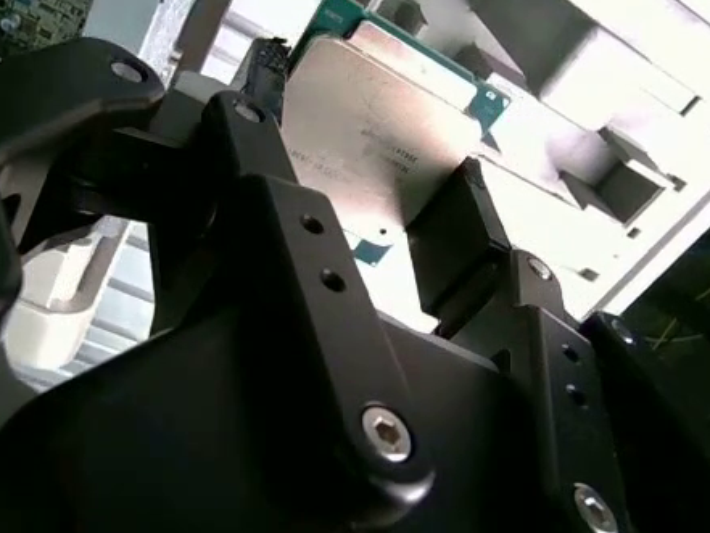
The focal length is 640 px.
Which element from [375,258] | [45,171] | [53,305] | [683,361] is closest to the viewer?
[45,171]

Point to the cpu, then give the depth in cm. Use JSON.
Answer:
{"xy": [385, 129], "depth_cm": 14.3}

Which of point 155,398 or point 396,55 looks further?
point 396,55

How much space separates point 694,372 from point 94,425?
1.85 meters

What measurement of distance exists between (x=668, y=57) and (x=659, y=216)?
0.11 meters

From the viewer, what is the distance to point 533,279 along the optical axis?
12.6cm

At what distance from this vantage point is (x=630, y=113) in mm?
369

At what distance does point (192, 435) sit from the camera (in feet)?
0.21

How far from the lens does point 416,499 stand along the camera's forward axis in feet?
0.22

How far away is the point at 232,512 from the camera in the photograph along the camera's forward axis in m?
0.06

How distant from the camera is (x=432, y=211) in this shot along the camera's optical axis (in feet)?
0.51

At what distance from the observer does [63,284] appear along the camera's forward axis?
8.79 inches

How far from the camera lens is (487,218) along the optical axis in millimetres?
141

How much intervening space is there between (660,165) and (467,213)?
0.30 metres

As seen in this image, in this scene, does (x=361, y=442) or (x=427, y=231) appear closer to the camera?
(x=361, y=442)

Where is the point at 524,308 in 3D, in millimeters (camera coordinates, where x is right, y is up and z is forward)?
(29, -7, 114)

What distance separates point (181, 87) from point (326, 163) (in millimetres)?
38

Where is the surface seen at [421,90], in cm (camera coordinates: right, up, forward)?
(1.4, 3.8, 13.8)
